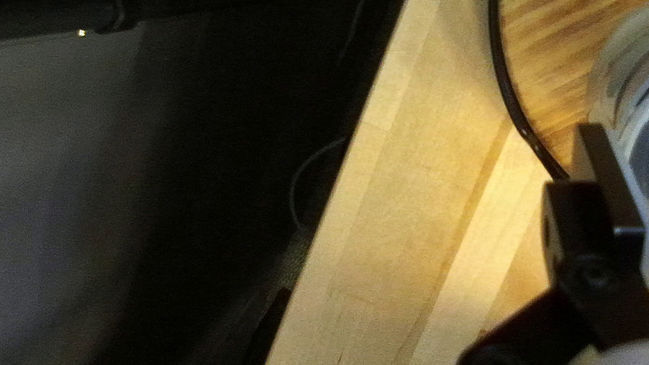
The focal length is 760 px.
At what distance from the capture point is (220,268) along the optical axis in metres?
0.90

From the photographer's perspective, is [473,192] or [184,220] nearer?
[473,192]

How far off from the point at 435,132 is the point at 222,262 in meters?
0.56

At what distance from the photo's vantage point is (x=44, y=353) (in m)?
0.55

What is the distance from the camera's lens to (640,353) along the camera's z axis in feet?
0.25

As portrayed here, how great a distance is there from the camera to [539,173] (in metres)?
0.38

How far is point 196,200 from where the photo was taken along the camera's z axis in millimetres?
719

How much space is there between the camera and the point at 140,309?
696 mm

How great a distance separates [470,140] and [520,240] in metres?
0.06

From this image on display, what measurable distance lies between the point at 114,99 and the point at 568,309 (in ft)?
1.39

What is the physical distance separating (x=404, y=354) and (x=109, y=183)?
237mm

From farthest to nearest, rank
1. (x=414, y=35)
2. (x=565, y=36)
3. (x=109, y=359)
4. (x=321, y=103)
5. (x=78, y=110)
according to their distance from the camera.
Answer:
(x=321, y=103), (x=109, y=359), (x=78, y=110), (x=414, y=35), (x=565, y=36)

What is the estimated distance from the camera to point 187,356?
918 mm

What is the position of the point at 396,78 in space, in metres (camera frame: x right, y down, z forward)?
(0.036, -0.052, 0.379)

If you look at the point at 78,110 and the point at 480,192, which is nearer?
the point at 480,192

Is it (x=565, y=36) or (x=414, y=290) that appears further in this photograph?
(x=414, y=290)

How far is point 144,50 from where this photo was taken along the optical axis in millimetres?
504

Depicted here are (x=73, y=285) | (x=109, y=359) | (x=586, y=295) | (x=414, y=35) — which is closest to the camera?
(x=586, y=295)

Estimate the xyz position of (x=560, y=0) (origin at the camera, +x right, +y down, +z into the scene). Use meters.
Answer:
(0.106, -0.082, 0.326)

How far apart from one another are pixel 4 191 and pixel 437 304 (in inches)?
9.18

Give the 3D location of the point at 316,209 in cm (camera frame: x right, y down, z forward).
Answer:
(-0.9, 4.1, 120.3)

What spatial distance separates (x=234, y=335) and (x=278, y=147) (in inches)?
13.72

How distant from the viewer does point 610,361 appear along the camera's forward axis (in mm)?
78
